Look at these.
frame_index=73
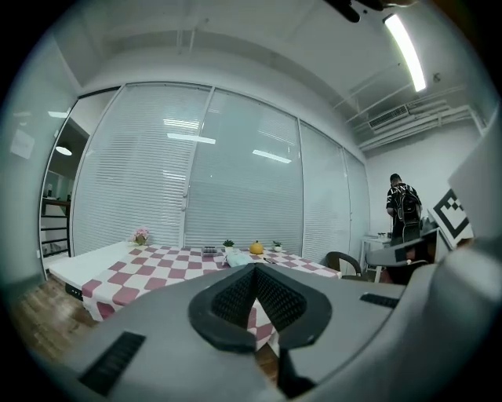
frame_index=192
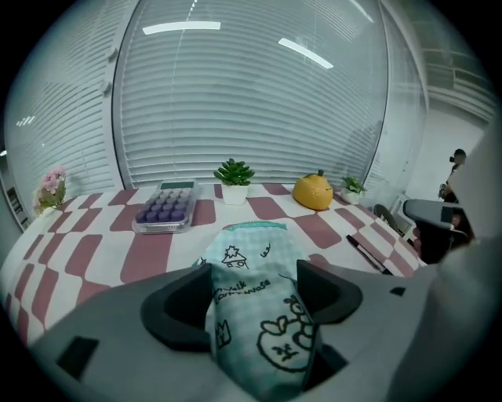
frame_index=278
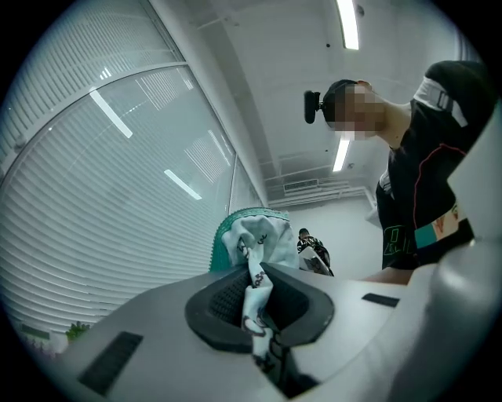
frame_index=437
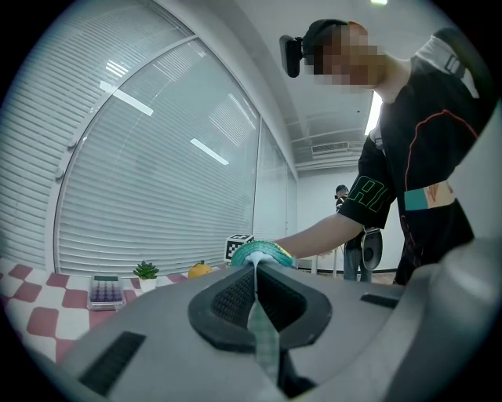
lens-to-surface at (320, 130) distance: 7.5 ft.
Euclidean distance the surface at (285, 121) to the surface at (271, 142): 4.4 ft.
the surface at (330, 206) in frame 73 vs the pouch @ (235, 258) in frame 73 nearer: The pouch @ (235, 258) in frame 73.
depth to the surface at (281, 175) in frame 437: 5.9 ft.
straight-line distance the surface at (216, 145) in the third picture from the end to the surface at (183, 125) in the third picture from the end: 0.3 ft.
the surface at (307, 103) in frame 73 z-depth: 4.7 ft.
